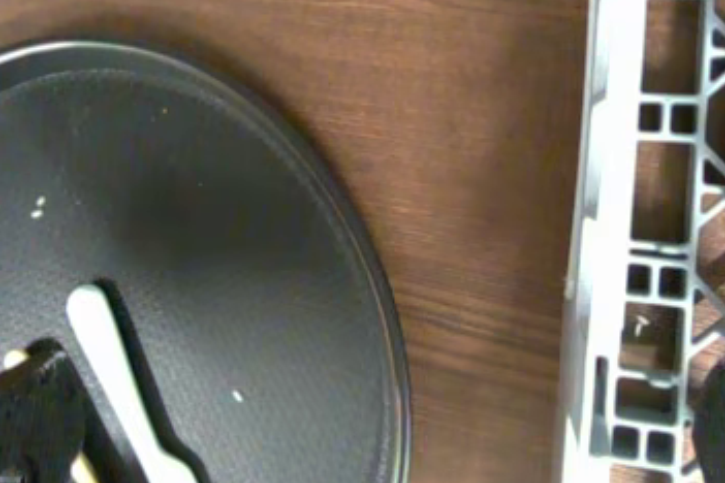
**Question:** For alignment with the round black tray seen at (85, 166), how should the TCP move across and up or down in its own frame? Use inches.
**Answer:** 6.6 inches to the left; 3.6 inches down

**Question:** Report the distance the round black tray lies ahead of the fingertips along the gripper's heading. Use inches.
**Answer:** around 10.0 inches

